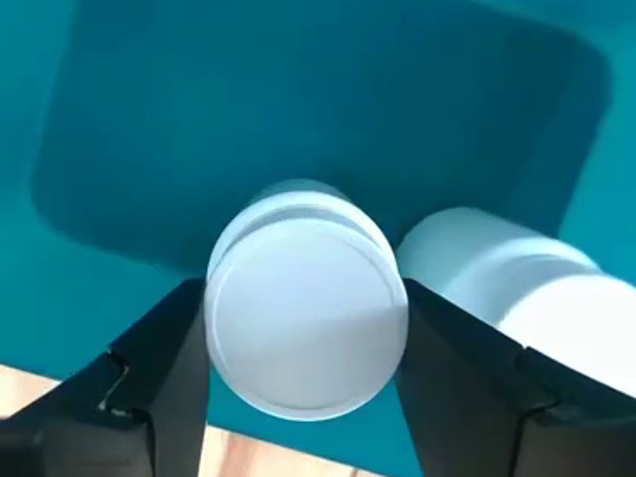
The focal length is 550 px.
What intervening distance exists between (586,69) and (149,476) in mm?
168

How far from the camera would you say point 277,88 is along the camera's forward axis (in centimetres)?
16.6

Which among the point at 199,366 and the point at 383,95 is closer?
the point at 199,366

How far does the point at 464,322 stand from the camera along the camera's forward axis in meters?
0.087

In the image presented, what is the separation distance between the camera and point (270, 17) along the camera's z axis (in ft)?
0.529

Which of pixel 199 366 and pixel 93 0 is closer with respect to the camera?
pixel 199 366

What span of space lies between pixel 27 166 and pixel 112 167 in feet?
0.084

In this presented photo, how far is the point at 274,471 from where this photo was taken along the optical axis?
190 mm

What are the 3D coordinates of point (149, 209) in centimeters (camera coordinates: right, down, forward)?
(-5.4, -0.9, 17.0)

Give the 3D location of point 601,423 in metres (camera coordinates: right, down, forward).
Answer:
(0.026, 0.017, 0.054)

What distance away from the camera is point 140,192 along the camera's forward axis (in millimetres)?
168

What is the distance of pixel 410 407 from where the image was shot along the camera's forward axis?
9.5 cm

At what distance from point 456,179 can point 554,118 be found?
0.034m

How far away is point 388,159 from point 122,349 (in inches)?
4.64

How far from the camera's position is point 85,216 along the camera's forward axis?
0.168 m

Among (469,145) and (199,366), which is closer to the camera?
(199,366)

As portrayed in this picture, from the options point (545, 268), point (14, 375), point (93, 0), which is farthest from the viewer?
point (14, 375)

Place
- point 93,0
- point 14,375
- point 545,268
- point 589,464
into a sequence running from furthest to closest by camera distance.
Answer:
1. point 14,375
2. point 93,0
3. point 545,268
4. point 589,464

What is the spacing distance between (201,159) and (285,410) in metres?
0.097

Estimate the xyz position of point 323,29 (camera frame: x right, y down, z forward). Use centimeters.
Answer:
(0.1, -6.3, 16.3)

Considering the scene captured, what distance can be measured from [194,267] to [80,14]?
0.278 ft

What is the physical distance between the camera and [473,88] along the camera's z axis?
0.171m

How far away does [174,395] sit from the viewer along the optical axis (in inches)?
2.75
